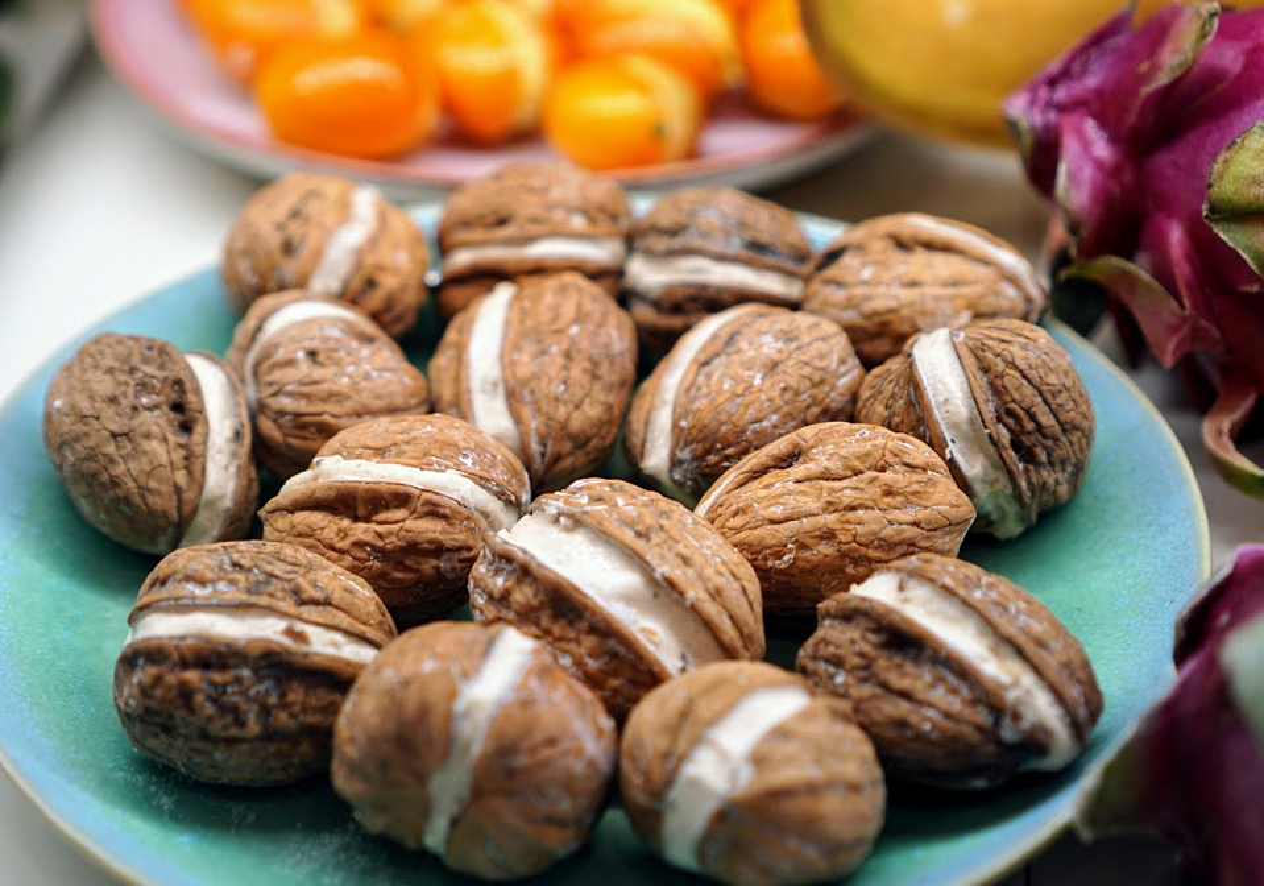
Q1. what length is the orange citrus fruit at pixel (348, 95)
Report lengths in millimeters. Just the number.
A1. 41

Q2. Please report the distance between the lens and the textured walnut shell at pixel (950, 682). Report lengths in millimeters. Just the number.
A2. 247

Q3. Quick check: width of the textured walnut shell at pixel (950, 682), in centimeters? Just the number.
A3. 2.9

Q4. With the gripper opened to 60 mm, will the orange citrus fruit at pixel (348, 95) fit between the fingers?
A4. yes

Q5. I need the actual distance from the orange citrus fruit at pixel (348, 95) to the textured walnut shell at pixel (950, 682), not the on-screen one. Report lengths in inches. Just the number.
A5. 8.7

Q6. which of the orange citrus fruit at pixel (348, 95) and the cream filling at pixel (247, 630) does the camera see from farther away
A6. orange citrus fruit

